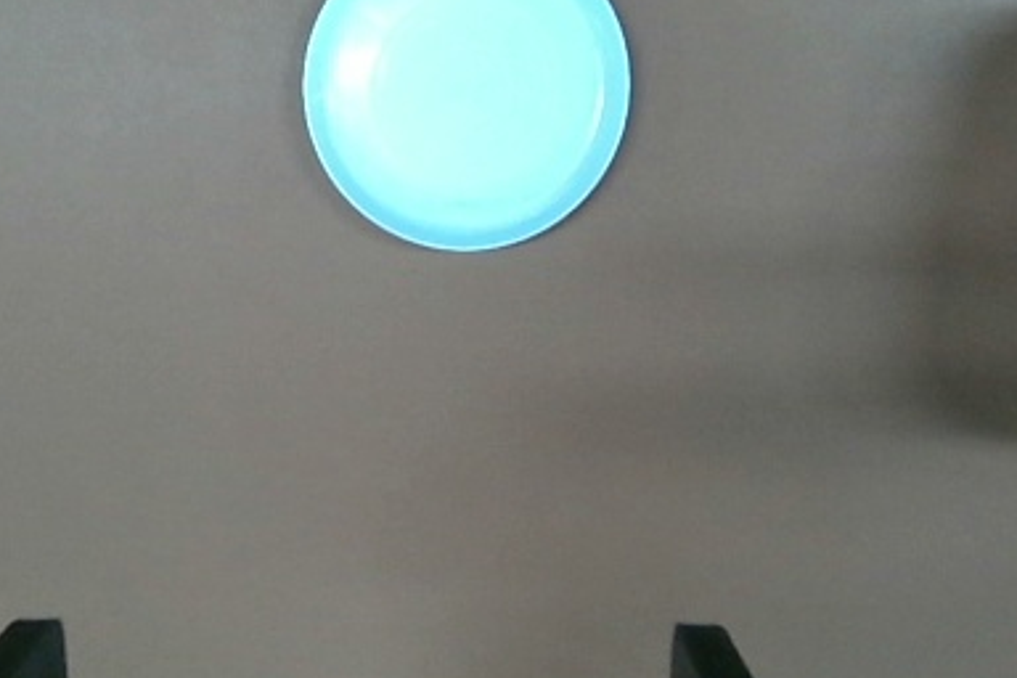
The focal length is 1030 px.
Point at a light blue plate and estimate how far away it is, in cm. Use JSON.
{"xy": [467, 59], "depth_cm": 59.2}
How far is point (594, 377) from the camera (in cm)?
62.5
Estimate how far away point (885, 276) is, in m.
0.608
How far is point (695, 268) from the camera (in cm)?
61.2
